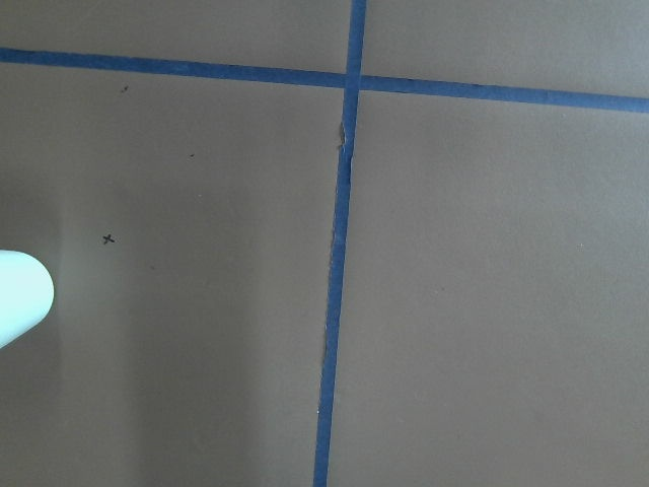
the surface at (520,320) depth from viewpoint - 0.346 meters
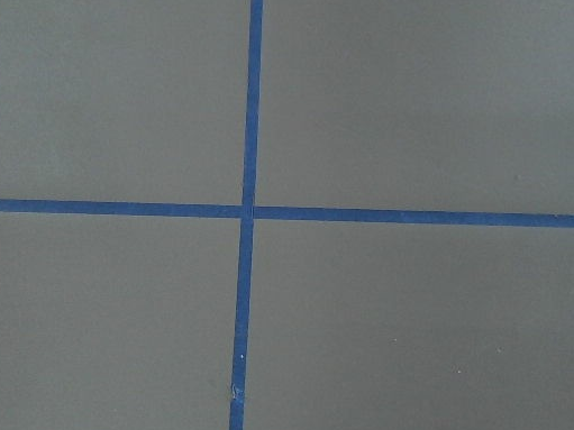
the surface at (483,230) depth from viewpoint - 0.373 meters
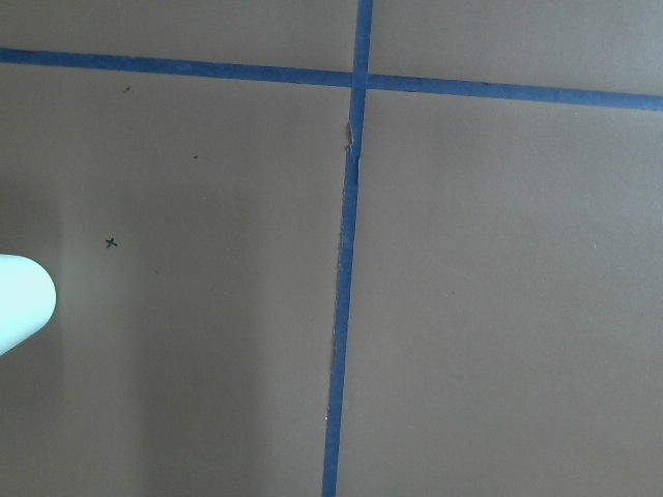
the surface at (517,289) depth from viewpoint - 0.344 meters
